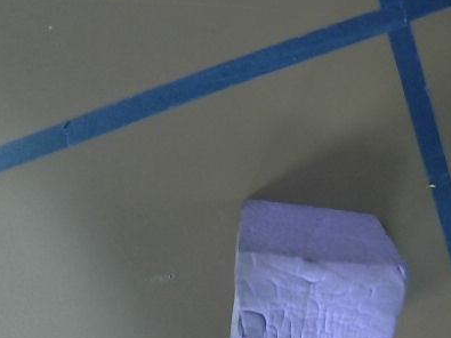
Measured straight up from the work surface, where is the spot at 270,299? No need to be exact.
approx. 6 cm
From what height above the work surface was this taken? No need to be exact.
approx. 22 cm
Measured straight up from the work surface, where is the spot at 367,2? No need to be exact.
approx. 0 cm
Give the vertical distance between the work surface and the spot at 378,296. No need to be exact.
approx. 6 cm
